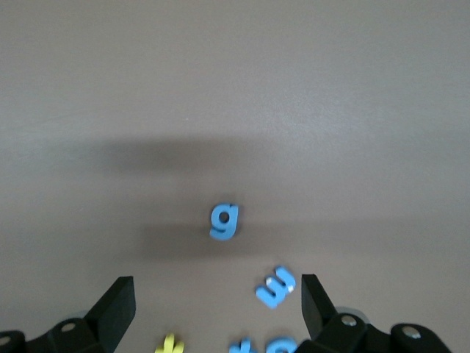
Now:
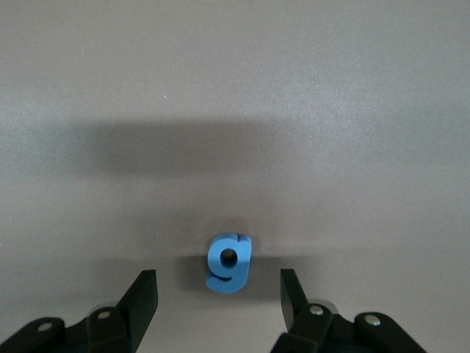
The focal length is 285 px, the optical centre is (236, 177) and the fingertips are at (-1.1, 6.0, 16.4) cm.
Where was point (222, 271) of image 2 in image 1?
[219, 225]
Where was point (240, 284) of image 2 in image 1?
[231, 234]
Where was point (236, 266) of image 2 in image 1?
[228, 222]
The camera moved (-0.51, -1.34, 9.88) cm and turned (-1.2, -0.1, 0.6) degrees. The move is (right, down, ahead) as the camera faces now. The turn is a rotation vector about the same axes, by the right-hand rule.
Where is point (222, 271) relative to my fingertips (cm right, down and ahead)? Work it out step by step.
Match in image 1: (219, 225)
Lens distortion: small
Without the rotation = (219, 225) rotated by (1.2, 0.1, -0.6) degrees = (220, 219)
Disparity in y = 219 - 271 = -52 px
Pixels from centre = 219 - 177 = 42 px
Depth = (focal length * move down - pixels from centre * move ahead) / disparity = (285 * (-1.34) - 42 * 9.88) / (-52) = (-381.9 - 414.96) / (-52) = -796.86 / (-52) = 15.3 cm
Right of the camera = (x - centre x) * depth / focal length = (222 - 236) * 15.3 / 285 = -0.8 cm
Down from the camera = (y - centre y) * depth / focal length = (271 - 177) * 15.3 / 285 = 5.0 cm
Offset = (right, down, depth) - fingertips = (-0.8, 5.0, 15.3) - (-1.1, 6.0, 16.4) = (0.3, -1.0, -1.1) cm
Between the fingers? maybe
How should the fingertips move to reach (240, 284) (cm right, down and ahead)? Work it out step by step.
Match in image 1: (231, 234)
Lens distortion: small
Without the rotation = (231, 234) rotated by (1.2, 0.1, -0.6) degrees = (232, 228)
Disparity in y = 228 - 284 = -56 px
Pixels from centre = 228 - 177 = 51 px
Depth = (focal length * move down - pixels from centre * move ahead) / disparity = (285 * (-1.34) - 51 * 9.88) / (-56) = (-381.9 - 503.88) / (-56) = -885.78 / (-56) = 15.8 cm
Right of the camera = (x - centre x) * depth / focal length = (240 - 236) * 15.8 / 285 = 0.2 cm
Down from the camera = (y - centre y) * depth / focal length = (284 - 177) * 15.8 / 285 = 5.9 cm
Offset = (right, down, depth) - fingertips = (0.2, 5.9, 15.8) - (-1.1, 6.0, 16.4) = (1.3, -0.1, -0.6) cm
Between the fingers? yes
